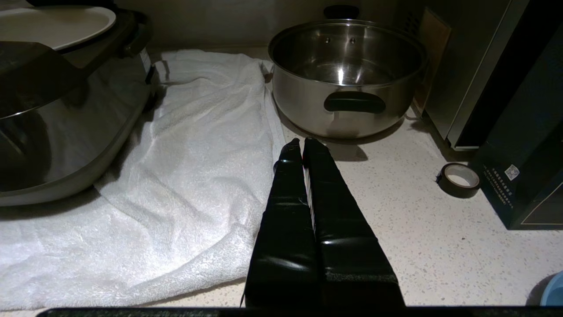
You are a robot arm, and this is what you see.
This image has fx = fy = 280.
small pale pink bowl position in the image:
Not in the image.
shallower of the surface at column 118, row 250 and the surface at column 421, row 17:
The surface at column 118, row 250.
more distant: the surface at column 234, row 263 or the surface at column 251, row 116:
The surface at column 251, row 116.
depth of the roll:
40 cm.
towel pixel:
column 185, row 175
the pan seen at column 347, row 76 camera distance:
55 cm.
